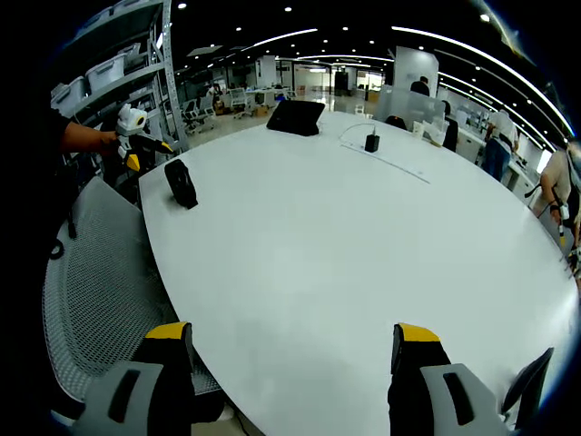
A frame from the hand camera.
Relative to the camera, the tape measure near <180, 182> sits at a depth of 0.33 m.
Seen from the camera, the spot at <310, 358> lies at a depth of 0.17 m.
From the camera's viewpoint, the closer of the spot at <254, 93> and the spot at <278, 235> is the spot at <278, 235>.
The spot at <192, 118> and the spot at <416, 185> differ in depth, and the closer of them is the spot at <416, 185>.
Between the spot at <306, 71> and the spot at <322, 270>, the one more in the foreground is the spot at <322, 270>.
The spot at <310, 358> lies at a distance from the tape measure near <180, 182> of about 0.38 m.
